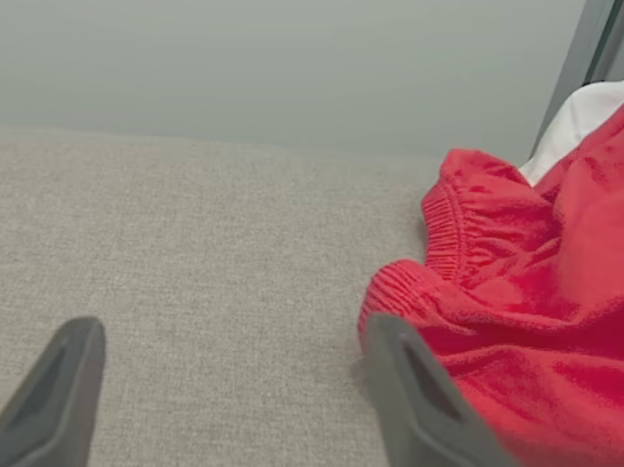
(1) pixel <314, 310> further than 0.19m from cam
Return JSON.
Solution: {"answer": true}
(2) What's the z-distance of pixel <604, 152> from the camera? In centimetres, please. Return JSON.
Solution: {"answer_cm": 33.6}
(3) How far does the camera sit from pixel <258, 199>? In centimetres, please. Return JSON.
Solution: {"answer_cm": 34.5}
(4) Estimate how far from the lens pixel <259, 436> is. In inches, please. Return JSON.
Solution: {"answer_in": 8.1}
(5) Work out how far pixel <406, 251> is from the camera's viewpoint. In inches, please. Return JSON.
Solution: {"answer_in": 12.3}
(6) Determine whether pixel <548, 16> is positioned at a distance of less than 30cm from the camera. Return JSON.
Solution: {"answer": false}
